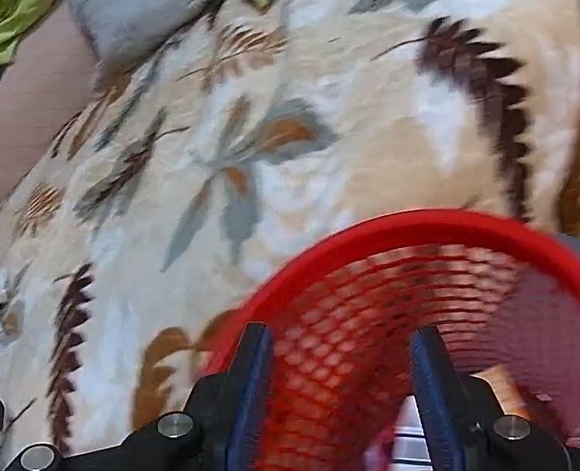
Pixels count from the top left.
In camera coordinates, point [359, 345] has a depth of two hundred fifty-two millimetres.
Of point [123, 203] and point [402, 46], the lower depth value goes to point [402, 46].
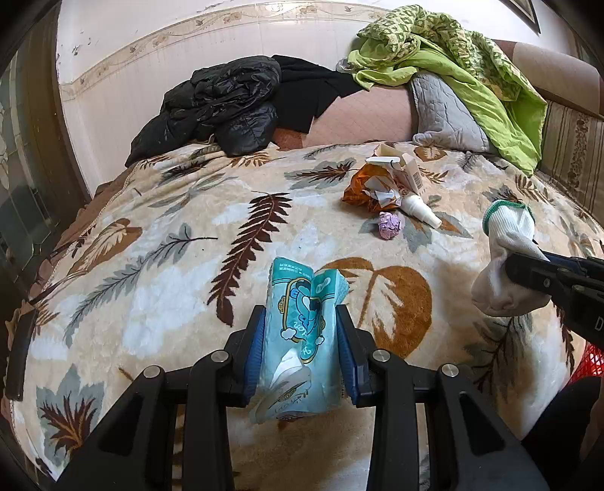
In camera coordinates, point [393, 323] has a depth of one hundred sixty millimetres.
Of point [309, 212] and point [191, 284], the lower depth value goes to point [191, 284].
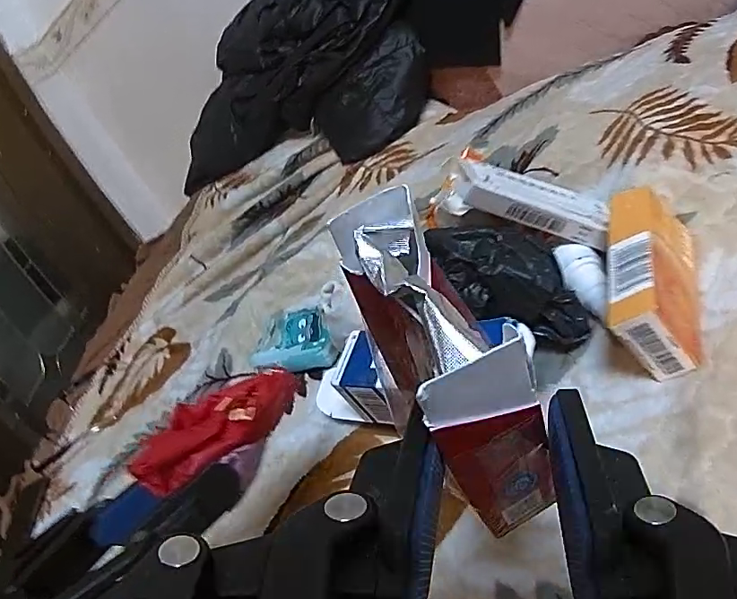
In camera coordinates, point [661, 39] has a depth of five hundred twelve millimetres.
Of point [683, 146] and point [127, 421], the lower depth value goes to point [683, 146].
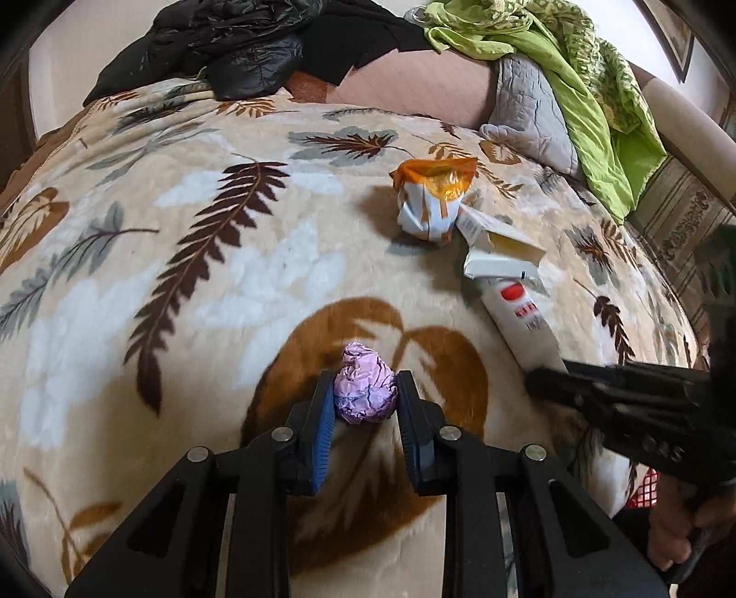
In camera coordinates, point [324, 188] has a depth of two hundred twenty-six millimetres.
Of point [427, 244] and point [349, 441], the lower depth value goes to point [349, 441].
